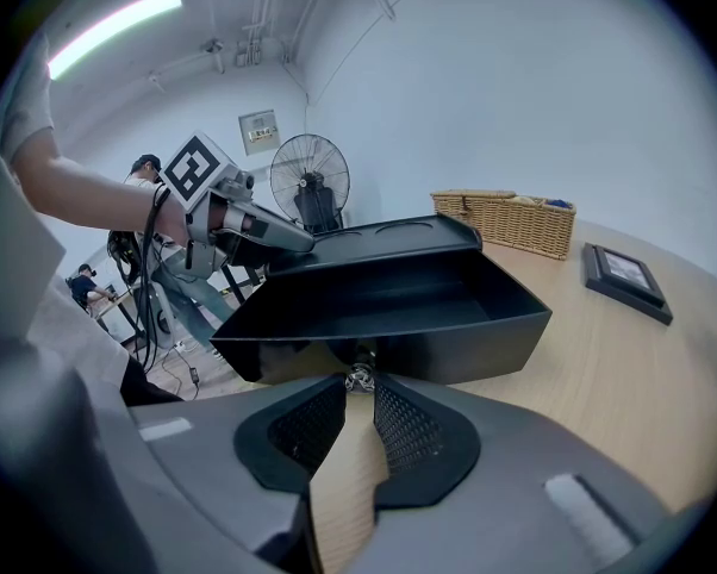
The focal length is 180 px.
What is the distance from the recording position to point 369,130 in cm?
114.2

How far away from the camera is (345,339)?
0.366 feet

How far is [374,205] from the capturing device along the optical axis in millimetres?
1545

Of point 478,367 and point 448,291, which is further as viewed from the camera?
point 448,291

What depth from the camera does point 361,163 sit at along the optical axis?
143.8 cm

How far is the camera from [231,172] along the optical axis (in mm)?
153

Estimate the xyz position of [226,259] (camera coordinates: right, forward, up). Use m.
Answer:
(-0.165, 0.196, 0.035)

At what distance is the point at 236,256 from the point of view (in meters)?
0.219

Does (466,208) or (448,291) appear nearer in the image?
(448,291)

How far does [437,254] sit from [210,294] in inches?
55.09

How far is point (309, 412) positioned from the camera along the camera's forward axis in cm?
7.2

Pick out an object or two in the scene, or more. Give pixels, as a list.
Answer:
- small metal knob (359, 375)

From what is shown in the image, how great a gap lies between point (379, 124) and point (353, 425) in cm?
158.3

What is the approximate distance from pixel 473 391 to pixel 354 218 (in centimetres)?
207.6

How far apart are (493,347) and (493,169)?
892 millimetres

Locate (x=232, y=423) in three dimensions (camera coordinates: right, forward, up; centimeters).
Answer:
(-4.4, 4.6, -4.7)

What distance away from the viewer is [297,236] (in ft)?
0.658

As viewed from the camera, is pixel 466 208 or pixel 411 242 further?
pixel 466 208
